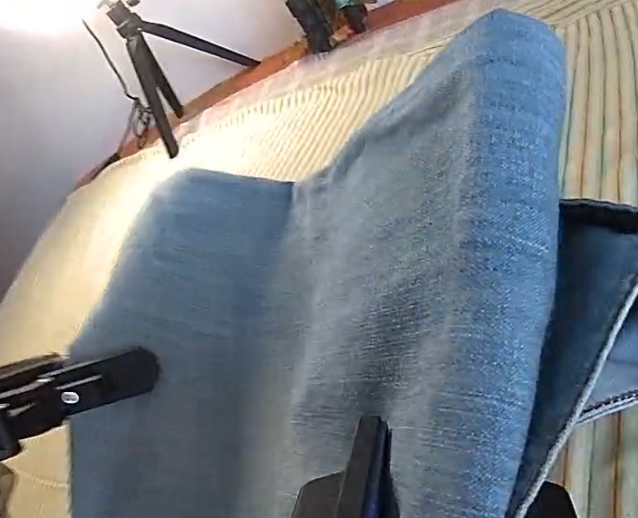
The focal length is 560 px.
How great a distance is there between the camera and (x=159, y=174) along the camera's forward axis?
0.614m

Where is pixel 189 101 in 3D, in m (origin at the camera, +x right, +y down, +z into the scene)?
(-0.192, -0.225, 0.774)

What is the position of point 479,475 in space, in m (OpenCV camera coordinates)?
(0.025, 0.035, 0.082)

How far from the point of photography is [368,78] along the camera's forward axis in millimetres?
442

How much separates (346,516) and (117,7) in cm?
65.6

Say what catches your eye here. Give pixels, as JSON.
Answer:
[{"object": "jeans", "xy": [385, 263]}]

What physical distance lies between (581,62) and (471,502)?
30.2 cm

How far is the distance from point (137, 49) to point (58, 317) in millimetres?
315

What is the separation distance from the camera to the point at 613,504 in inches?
5.55

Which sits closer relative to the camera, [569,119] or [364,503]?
[364,503]

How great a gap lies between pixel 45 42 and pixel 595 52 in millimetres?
768

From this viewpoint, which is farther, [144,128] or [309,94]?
[144,128]

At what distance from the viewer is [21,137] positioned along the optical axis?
0.937 metres

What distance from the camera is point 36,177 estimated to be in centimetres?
102.5

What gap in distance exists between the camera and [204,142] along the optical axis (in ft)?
1.921

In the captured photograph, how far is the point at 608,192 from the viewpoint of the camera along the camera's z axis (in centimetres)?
22.2

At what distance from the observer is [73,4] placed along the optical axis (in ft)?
1.868

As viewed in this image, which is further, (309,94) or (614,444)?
(309,94)
